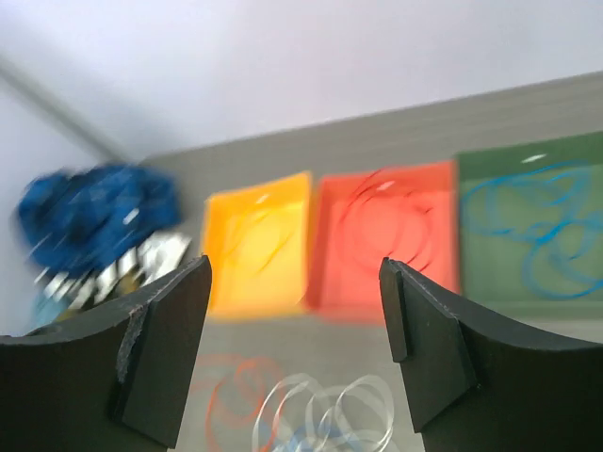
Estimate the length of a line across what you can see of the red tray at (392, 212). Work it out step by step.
True size ~ 18.5 cm
Opposite edges: (313, 245), (455, 241)
Size in the image = sqrt((455 - 313)**2 + (245 - 241)**2) = 142 px
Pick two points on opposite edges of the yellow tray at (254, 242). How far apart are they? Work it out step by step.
True size ~ 20.7 cm
Opposite edges: (255, 185), (255, 317)
Size in the image = 317 - 185 = 132 px
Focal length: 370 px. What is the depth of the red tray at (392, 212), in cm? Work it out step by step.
Distance = focal length * true size / size in the image = 370 * 18.5 / 142 = 48.2 cm
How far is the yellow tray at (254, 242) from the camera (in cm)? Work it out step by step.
Distance = focal length * true size / size in the image = 370 * 20.7 / 132 = 58.0 cm
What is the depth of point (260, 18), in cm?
51.8
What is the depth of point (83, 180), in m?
0.658
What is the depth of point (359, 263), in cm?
51.2
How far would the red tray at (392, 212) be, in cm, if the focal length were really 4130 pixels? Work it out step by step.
Distance = focal length * true size / size in the image = 4130 * 18.5 / 142 = 538.1 cm
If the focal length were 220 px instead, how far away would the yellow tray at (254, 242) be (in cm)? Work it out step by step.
Distance = focal length * true size / size in the image = 220 * 20.7 / 132 = 34.5 cm
